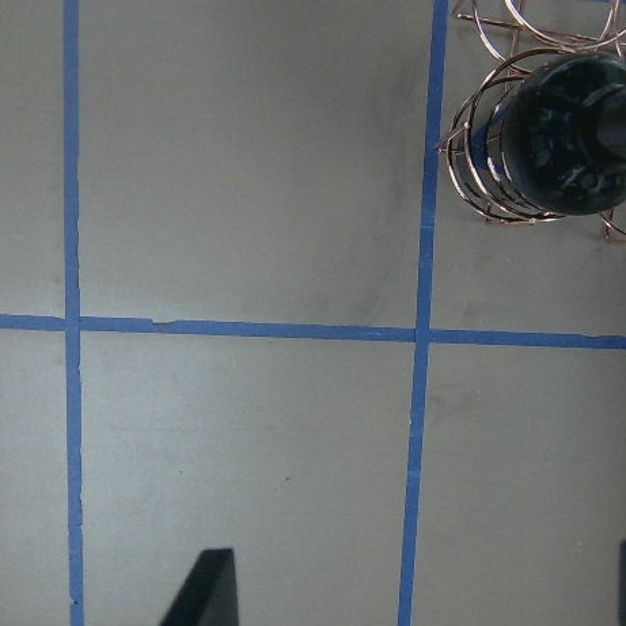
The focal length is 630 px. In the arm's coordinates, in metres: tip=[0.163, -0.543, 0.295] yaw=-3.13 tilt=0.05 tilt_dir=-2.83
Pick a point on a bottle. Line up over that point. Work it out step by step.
Bottle: at (577, 136)
Spot straight below the gripper: (376, 375)
Gap right in the picture ≈ 0.076 m
Gap up in the picture ≈ 0.127 m
Picture right, in the arm's axes = (cos(yaw), sin(yaw)) = (cos(-3.13), sin(-3.13)) = (-1.000, -0.012)
Picture up, in the arm's axes = (-sin(yaw), cos(yaw)) = (0.012, -1.000)
Move = gap right × picture right + gap up × picture up = 0.076 × (-1.000, -0.012) + 0.127 × (0.012, -1.000) = (-0.074, -0.128) m
Goal = tip + move = (0.163, -0.543) + (-0.074, -0.128) = (0.089, -0.671) m
Length of the move = √((-0.074)² + (-0.128)²) = 0.148 m
Already lined up (within 0.02 m)? 0.148 ≥ 0.02, so no
